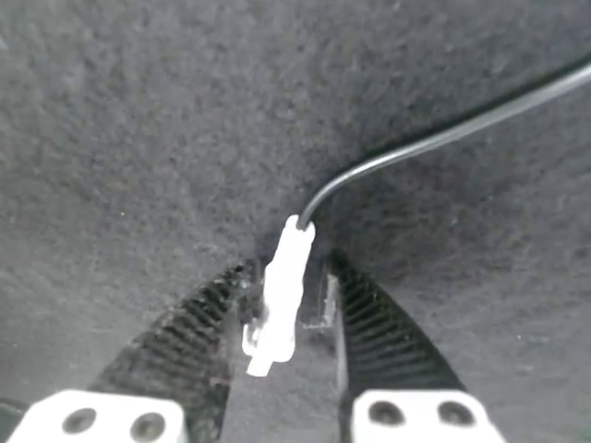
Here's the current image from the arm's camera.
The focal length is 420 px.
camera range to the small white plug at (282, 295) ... 116 mm
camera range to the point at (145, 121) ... 93 mm
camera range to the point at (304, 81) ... 83 mm
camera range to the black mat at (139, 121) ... 93 mm
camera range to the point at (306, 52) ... 78 mm
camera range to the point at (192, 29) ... 78 mm
